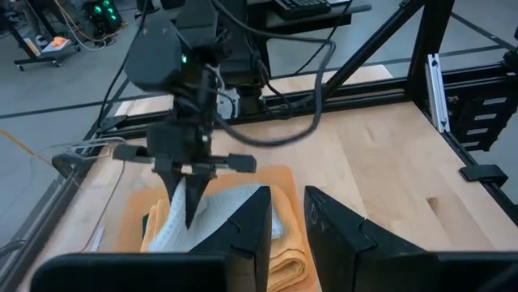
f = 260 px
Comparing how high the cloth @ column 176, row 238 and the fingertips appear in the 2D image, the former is lower.
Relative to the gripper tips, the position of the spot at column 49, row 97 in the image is higher.
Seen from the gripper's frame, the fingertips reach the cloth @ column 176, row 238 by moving 110 millimeters left, 148 millimeters down and 155 millimeters forward.
